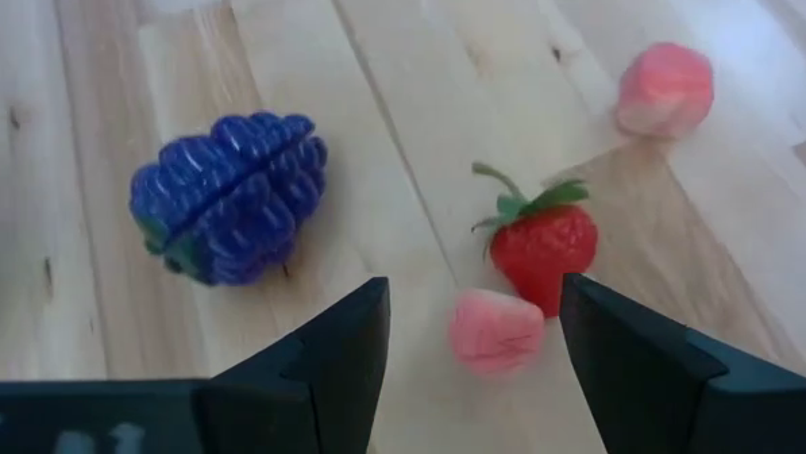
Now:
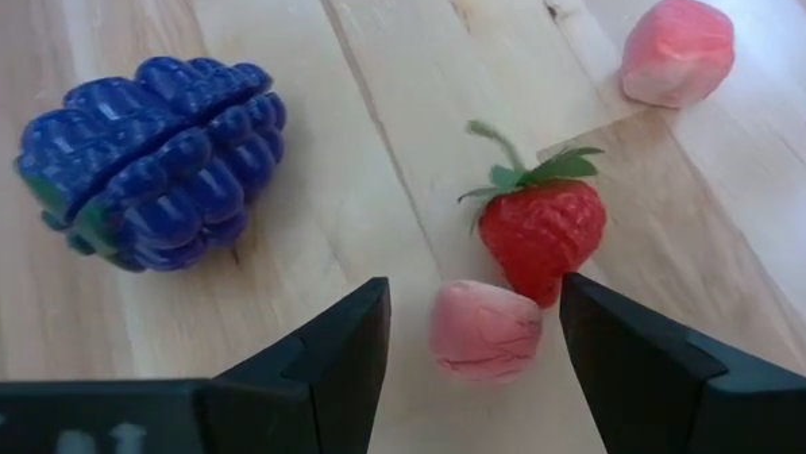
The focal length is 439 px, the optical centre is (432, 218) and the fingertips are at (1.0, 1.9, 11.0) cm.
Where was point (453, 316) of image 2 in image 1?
[466, 323]
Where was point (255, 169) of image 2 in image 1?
[303, 203]
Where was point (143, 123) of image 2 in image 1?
[220, 171]
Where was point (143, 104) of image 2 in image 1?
[219, 155]
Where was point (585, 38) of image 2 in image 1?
[585, 76]
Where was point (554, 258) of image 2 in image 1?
[553, 273]
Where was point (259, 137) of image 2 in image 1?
[306, 175]
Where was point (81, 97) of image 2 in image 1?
[174, 153]
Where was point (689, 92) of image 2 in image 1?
[676, 125]
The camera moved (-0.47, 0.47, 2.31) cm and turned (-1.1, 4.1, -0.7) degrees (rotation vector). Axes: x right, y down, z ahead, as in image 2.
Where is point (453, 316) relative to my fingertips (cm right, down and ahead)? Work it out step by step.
Same point in image 1: (466, 323)
Lens distortion: small
With the camera's turn undone = (466, 323) rotated by (1.1, -4.1, 0.7) degrees = (433, 314)
Parallax in x = 433 - 453 = -20 px
Pixels from centre = 433 - 432 = 1 px
Depth = (focal length * move right - pixels from centre * move ahead) / parallax = (439 * (-0.47) - 1 * 2.31) / (-20) = (-206.33 - 2.31) / (-20) = -208.64 / (-20) = 10.4 cm
Right of the camera = (x - centre x) * depth / focal length = (453 - 432) * 10.4 / 439 = 0.5 cm
Down from the camera = (y - centre y) * depth / focal length = (316 - 218) * 10.4 / 439 = 2.3 cm
Offset = (right, down, depth) - fingertips = (0.5, 2.3, 10.4) - (1.0, 1.9, 11.0) = (-0.5, 0.4, -0.6) cm
Would closing now pinch that exact spot? yes
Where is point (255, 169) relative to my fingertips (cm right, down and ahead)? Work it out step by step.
Same point in image 1: (303, 203)
Lens distortion: small
With the camera's turn undone = (303, 203) rotated by (1.1, -4.1, 0.7) degrees = (268, 192)
Parallax in y = 192 - 169 = 23 px
Pixels from centre = 192 - 218 = -26 px
Depth = (focal length * move down - pixels from centre * move ahead) / parallax = (439 * 0.47 - (-26) * 2.31) / 23 = (206.33 - (-60.06)) / 23 = 266.39 / 23 = 11.6 cm
Right of the camera = (x - centre x) * depth / focal length = (255 - 432) * 11.6 / 439 = -4.7 cm
Down from the camera = (y - centre y) * depth / focal length = (169 - 218) * 11.6 / 439 = -1.3 cm
Offset = (right, down, depth) - fingertips = (-4.7, -1.3, 11.6) - (1.0, 1.9, 11.0) = (-5.7, -3.2, 0.6) cm
Would closing now pinch that exact spot? no
